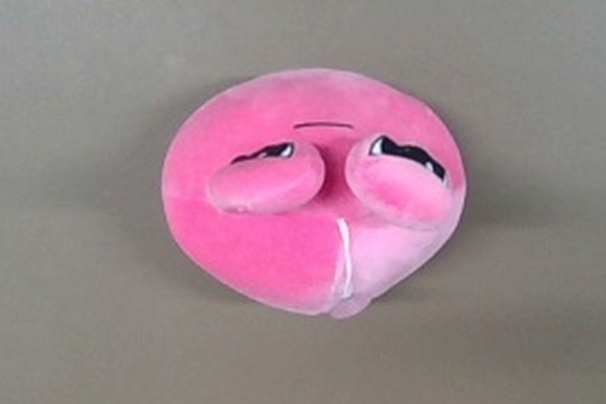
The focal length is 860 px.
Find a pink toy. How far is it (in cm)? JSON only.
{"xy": [314, 183], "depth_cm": 43.1}
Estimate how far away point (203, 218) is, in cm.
50.2
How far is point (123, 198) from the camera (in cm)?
60.9
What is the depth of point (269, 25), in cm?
58.7
